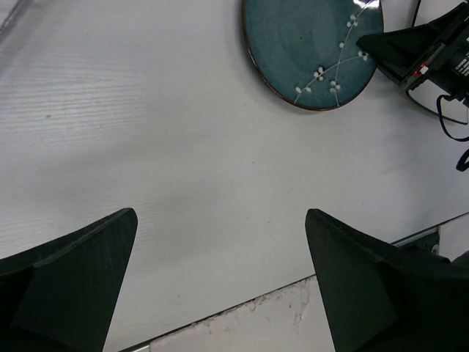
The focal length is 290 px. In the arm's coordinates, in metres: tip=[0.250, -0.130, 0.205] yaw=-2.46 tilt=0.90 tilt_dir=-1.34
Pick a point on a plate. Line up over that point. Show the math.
Plate: at (308, 50)
Where the gripper would land: (143, 179)
Offset right in the image ≈ 0.209 m
Offset up in the image ≈ 0.164 m
Image right, in the arm's axes = (cos(yaw), sin(yaw)) = (cos(-2.46), sin(-2.46)) = (-0.777, -0.630)
Image up, in the arm's axes = (-sin(yaw), cos(yaw)) = (0.630, -0.777)
Move = offset right · image right + offset up · image up = 0.209 · (-0.777, -0.630) + 0.164 · (0.630, -0.777) = (-0.059, -0.259) m
New position = tip + move = (0.250, -0.130) + (-0.059, -0.259) = (0.191, -0.389) m
Distance to move = √((-0.059)² + (-0.259)²) = 0.266 m
Lined up before moving (within 0.02 m)? 0.266 ≥ 0.02, so no
